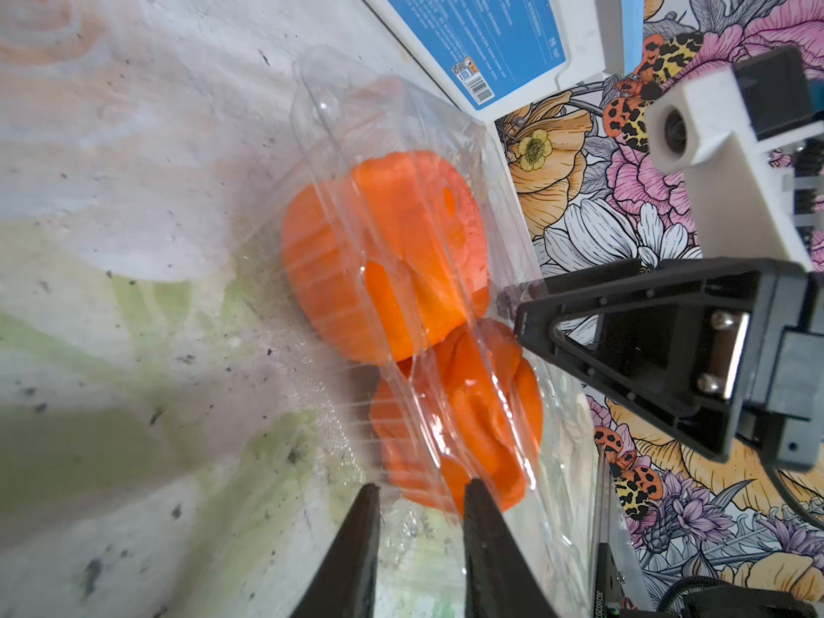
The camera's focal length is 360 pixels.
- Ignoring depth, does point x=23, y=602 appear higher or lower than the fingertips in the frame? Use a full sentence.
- Point x=23, y=602 is lower in the frame.
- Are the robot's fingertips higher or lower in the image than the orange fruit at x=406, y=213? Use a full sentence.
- The robot's fingertips are lower in the image.
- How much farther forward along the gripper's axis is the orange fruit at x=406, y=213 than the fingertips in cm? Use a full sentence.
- For the fingertips to be even with the orange fruit at x=406, y=213, the arm must advance 4.5 centimetres.
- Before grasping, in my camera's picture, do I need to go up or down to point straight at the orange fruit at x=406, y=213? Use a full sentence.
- To aim directly at the orange fruit at x=406, y=213, the end effector must shift, in its own camera frame, up.
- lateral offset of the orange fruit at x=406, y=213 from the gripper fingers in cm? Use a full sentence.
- To be in line with the orange fruit at x=406, y=213, the fingertips should slide 0.6 centimetres left.
